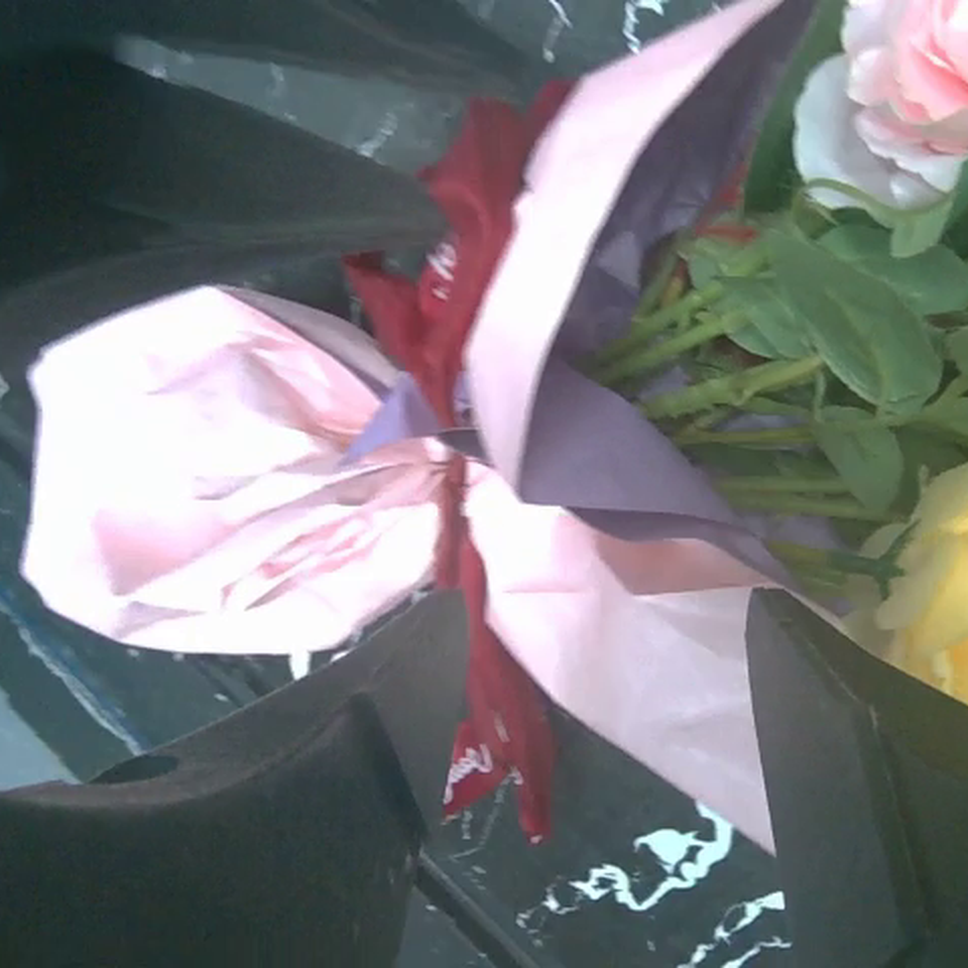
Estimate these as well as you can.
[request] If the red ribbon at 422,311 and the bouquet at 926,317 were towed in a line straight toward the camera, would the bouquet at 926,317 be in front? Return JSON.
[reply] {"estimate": "yes"}
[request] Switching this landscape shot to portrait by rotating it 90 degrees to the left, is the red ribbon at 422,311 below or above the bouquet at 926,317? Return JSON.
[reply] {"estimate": "below"}
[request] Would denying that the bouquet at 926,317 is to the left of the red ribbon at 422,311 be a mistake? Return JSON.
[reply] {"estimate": "no"}
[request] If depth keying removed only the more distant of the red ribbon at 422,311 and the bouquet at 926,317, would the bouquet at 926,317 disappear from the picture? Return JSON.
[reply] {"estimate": "no"}
